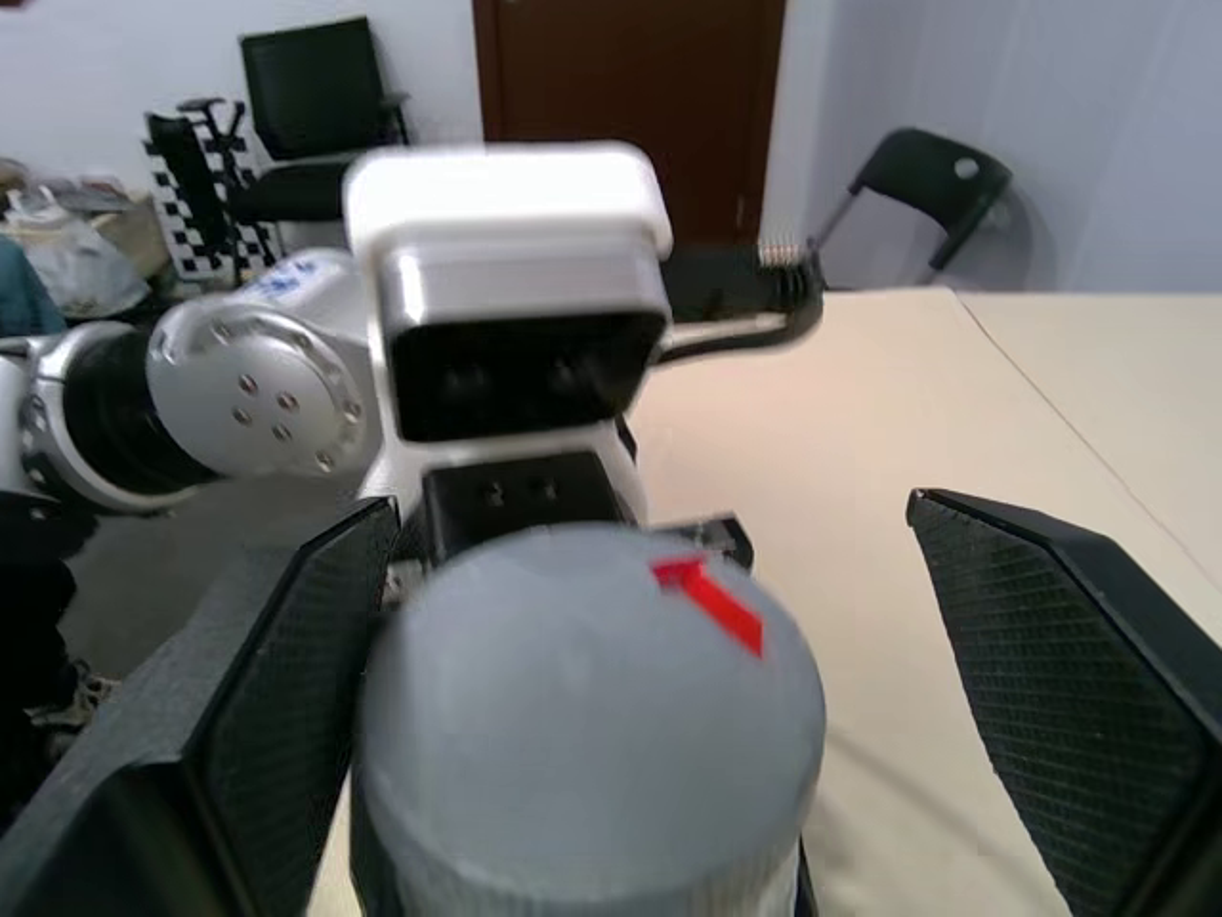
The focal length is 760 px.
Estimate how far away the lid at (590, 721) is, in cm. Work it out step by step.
Actual span ≈ 4.7 cm
Opposite edges: (359, 721), (823, 721)
Apparent span = 823 − 359 = 464 px
Distance = focal length × actual span / apparent span = 760 × 4.7 / 464 = 7.7 cm
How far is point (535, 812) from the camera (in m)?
0.065
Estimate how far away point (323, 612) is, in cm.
7.4
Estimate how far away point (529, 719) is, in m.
0.071
